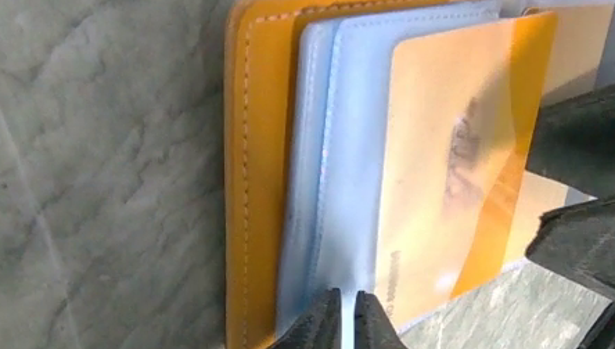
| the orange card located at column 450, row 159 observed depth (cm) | 15.3 |
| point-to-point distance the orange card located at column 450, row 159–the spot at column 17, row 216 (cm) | 9.9 |
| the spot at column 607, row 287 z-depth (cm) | 13.4 |
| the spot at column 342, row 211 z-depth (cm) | 13.5 |
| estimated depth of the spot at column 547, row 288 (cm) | 26.7 |
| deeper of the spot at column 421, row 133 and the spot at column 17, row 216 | spot at column 421, row 133 |
